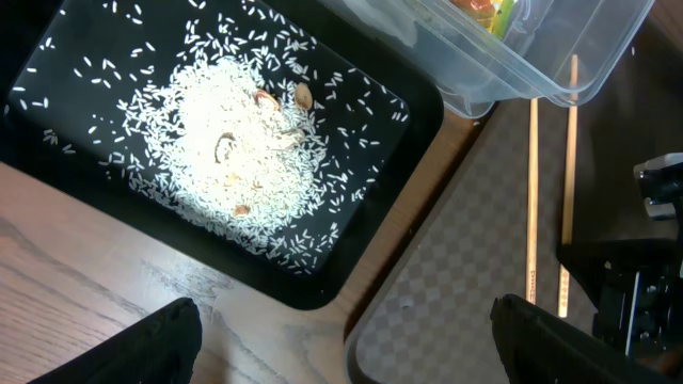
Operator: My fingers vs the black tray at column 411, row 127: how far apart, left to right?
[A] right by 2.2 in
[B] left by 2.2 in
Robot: [A] right by 2.2 in
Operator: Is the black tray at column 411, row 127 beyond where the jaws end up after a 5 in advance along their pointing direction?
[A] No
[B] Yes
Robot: [B] Yes
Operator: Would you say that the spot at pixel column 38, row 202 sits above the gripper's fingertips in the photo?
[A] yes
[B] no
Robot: [A] yes
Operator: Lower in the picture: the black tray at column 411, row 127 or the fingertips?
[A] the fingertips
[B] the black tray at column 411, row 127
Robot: [A] the fingertips
